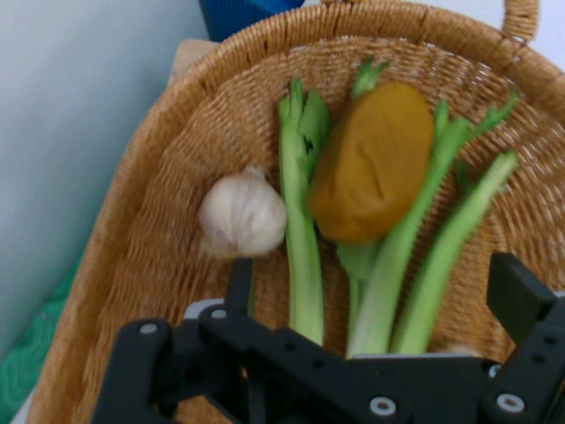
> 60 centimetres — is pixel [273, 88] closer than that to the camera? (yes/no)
Yes.
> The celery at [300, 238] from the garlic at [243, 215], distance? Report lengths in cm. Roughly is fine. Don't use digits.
Four centimetres.
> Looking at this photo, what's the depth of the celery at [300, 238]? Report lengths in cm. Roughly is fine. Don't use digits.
Thirty-one centimetres.
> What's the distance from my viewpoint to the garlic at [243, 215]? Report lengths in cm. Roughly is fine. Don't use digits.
Twenty-nine centimetres.
